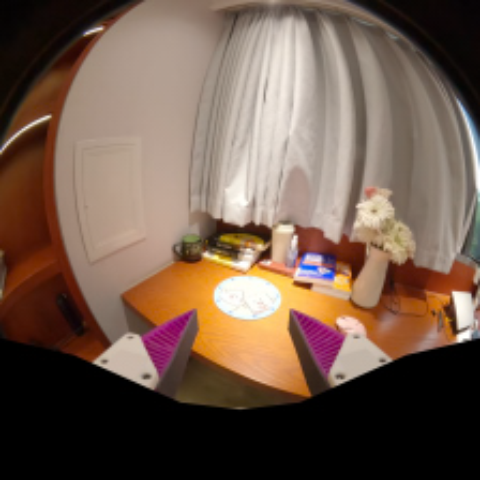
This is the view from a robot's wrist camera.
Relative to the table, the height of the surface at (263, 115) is 23.0 inches.
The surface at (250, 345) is 0.0 inches above the table.
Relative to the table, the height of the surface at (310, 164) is 16.7 inches.
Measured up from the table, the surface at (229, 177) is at 13.9 inches.
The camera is 15.9 inches above the table.
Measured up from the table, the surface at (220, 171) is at 14.7 inches.
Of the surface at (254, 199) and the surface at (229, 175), the surface at (229, 175) is higher.
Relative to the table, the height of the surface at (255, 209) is 9.7 inches.
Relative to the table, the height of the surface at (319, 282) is 1.8 inches.
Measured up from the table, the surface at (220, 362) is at 0.0 inches.
